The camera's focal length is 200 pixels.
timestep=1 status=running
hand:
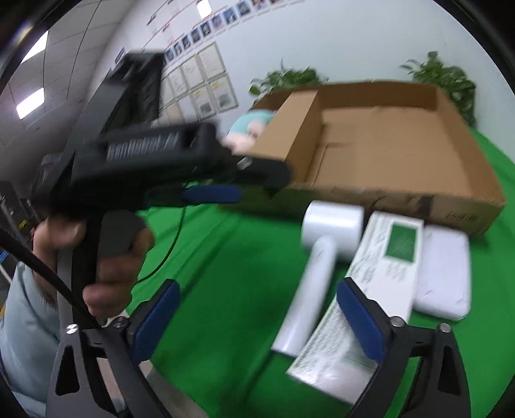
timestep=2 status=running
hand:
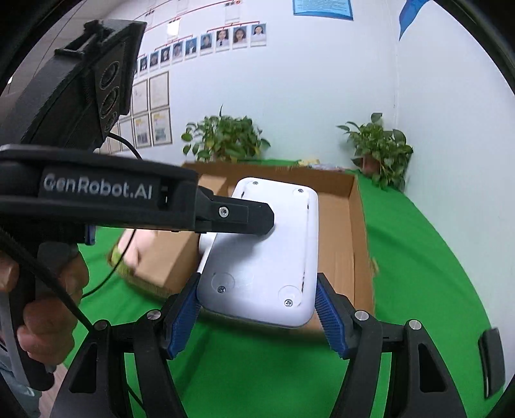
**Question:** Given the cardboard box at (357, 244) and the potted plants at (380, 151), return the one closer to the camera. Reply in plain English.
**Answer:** In this photo, of the cardboard box at (357, 244) and the potted plants at (380, 151), the one closer to the camera is the cardboard box.

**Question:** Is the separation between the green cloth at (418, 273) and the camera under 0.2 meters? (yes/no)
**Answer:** no

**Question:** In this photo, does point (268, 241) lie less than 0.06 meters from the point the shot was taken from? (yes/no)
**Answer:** no

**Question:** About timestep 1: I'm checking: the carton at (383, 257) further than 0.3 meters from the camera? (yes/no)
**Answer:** no

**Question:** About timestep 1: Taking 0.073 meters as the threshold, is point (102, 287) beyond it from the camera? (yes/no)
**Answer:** yes

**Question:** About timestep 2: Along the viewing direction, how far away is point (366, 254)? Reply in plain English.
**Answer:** Relative to the camera, point (366, 254) sits at a depth of 0.292 meters.

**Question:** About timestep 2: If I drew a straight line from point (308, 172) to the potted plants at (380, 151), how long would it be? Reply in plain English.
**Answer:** Point (308, 172) and the potted plants at (380, 151) are 0.701 meters apart.

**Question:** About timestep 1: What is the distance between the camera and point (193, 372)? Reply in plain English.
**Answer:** Point (193, 372) has a depth from the camera of 0.149 meters.

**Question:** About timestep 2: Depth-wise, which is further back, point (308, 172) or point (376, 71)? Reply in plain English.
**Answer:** As for point (308, 172) and point (376, 71), the farther away is point (376, 71).

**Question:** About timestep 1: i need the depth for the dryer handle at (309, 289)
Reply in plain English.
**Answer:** From where the picture was taken, the dryer handle at (309, 289) is about 0.156 meters away.

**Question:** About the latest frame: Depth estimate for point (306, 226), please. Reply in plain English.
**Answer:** The distance from the camera to point (306, 226) is 0.131 meters.

